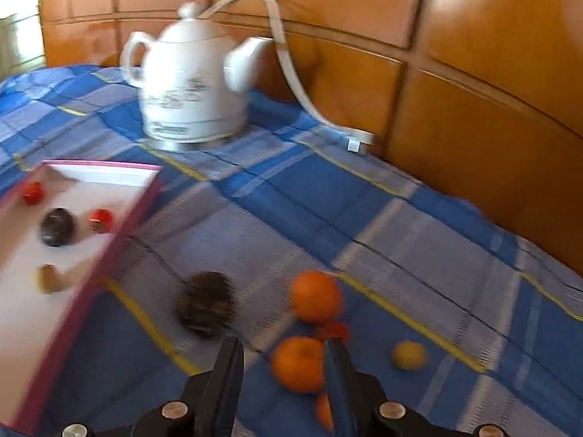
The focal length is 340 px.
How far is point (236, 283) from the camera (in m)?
0.29
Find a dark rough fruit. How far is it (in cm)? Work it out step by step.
Pixel: (206, 300)
Edge pixels: (205, 272), (205, 337)
Span in pixels = 337 − 272 = 65 px
Actual span ≈ 4.9 cm
Distance = focal length × actual span / span in pixels = 340 × 4.9 / 65 = 25.6 cm
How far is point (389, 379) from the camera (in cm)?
23.9
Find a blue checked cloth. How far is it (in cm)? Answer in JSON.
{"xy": [530, 354], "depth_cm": 25.4}
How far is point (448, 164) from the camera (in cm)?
41.2
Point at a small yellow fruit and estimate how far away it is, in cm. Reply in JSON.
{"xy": [409, 354], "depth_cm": 23.8}
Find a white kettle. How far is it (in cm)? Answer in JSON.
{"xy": [194, 78], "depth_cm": 35.7}
